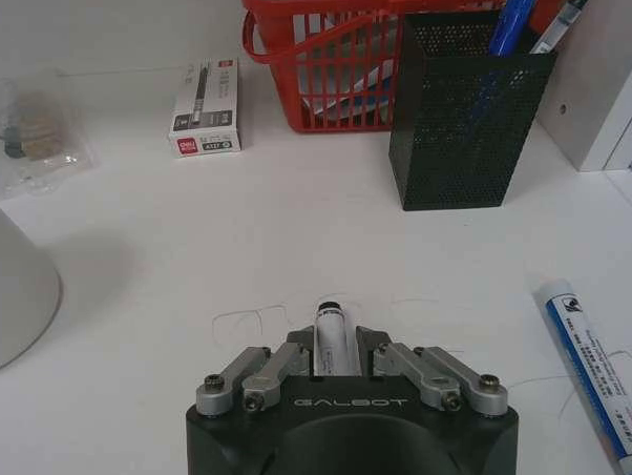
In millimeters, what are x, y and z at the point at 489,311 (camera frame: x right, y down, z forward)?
(100, 43, 236)

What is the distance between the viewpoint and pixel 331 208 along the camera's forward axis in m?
0.302

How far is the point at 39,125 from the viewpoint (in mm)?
372

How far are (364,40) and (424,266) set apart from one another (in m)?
0.166

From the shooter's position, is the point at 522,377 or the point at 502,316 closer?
the point at 522,377

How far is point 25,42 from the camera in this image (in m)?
0.452

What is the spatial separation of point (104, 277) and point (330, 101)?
0.715 ft

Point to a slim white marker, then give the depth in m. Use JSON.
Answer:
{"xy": [331, 331], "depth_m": 0.210}

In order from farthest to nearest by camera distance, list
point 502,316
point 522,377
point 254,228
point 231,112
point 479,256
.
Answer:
point 231,112
point 254,228
point 479,256
point 502,316
point 522,377

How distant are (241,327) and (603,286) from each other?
21.7 cm

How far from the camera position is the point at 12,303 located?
21.5cm

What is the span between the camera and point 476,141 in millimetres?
256

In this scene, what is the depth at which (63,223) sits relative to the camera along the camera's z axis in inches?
11.95

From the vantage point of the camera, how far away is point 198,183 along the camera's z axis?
0.329 meters

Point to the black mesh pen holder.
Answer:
(468,117)

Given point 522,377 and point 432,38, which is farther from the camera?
point 432,38

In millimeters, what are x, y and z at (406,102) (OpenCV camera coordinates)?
(59, -87, 267)

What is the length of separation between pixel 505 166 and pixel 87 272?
0.933 feet

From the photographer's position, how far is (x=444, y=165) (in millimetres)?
268
